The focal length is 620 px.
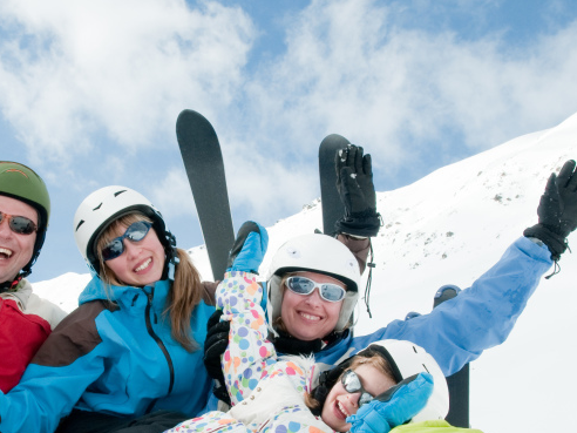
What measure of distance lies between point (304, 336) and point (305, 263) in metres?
0.38

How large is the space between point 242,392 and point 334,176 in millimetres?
2476

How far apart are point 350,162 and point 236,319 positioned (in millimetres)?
1475

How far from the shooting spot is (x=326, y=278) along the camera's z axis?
10.4 ft

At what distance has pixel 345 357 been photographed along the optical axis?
2780mm

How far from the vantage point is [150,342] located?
2814 mm

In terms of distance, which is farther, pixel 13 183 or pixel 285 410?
pixel 13 183

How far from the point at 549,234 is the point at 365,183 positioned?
1060 millimetres

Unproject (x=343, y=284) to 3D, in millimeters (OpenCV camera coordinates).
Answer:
(281, 362, 3239)

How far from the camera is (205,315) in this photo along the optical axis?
311 centimetres

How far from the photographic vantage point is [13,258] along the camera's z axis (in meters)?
3.03

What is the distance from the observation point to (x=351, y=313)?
3274 millimetres

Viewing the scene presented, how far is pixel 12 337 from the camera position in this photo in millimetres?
2705

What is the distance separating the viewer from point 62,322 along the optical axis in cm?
282

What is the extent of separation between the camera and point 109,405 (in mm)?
2666

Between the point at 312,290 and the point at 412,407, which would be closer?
the point at 412,407

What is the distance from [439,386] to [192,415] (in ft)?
4.05

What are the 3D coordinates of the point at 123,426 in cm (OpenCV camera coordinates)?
(-72, 91, 255)

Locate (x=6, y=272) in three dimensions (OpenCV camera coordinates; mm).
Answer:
(-1427, 283, 2991)

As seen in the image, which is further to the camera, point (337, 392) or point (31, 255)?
point (31, 255)

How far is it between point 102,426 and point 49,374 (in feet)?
1.07
